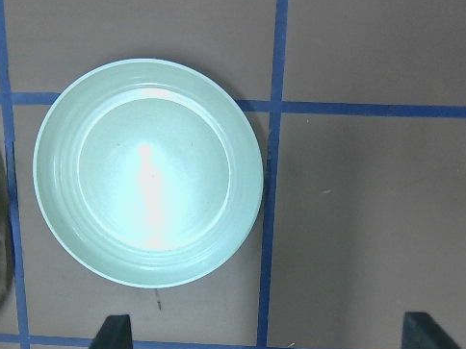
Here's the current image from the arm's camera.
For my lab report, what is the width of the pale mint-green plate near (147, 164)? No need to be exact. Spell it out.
twenty centimetres

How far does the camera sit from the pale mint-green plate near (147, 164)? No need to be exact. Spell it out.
forty centimetres

